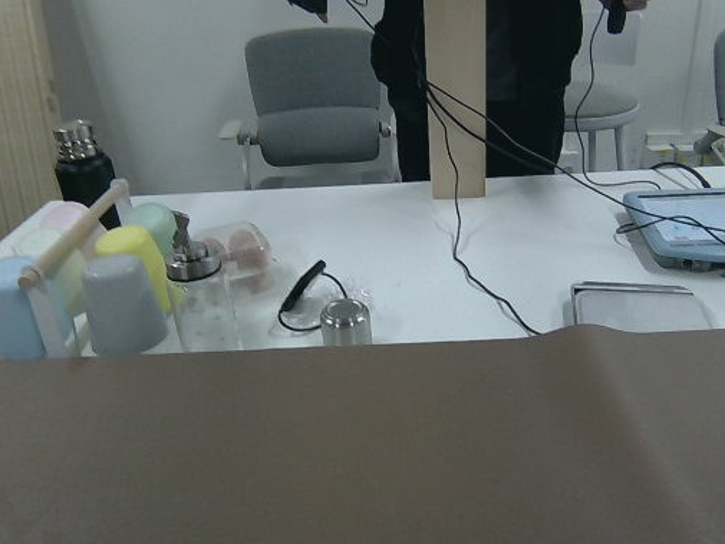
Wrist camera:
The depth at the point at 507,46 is 135.2 cm.
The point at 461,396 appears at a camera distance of 52.4 cm.
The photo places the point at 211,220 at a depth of 115.2 cm.
